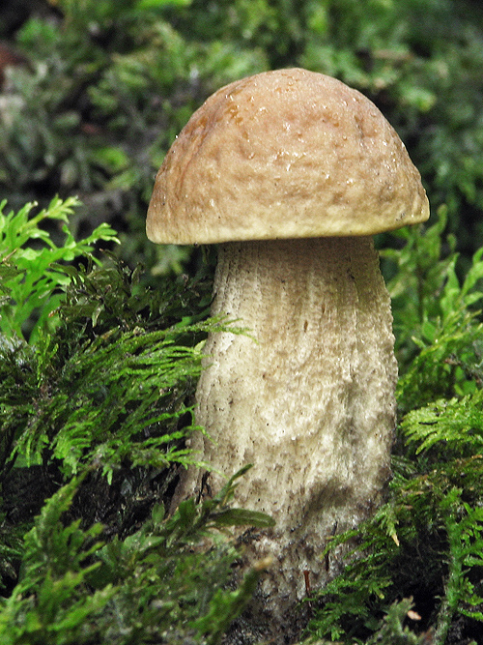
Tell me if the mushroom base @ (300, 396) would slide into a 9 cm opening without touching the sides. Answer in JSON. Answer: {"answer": true}
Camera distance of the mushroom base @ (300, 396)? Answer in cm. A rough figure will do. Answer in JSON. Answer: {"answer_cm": 16}
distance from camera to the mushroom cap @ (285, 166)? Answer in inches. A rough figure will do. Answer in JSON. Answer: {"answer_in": 6}
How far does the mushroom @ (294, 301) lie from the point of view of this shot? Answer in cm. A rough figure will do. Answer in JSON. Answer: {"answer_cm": 16}
